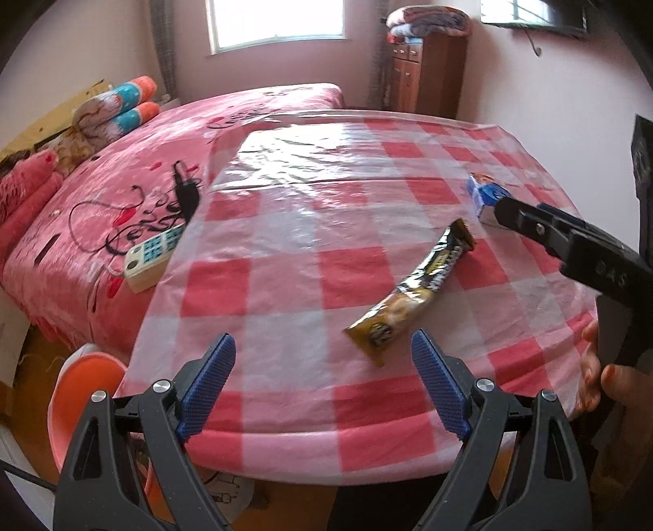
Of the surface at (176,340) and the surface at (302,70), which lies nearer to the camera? I'd say the surface at (176,340).
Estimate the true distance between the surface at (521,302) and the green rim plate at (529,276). The camera can't see the green rim plate from here.
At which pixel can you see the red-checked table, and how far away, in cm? (286,286), 18.8 centimetres
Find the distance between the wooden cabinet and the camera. 109.2 centimetres, roughly.
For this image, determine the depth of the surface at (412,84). It's about 127.9 centimetres away.
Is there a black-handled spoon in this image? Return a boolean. false
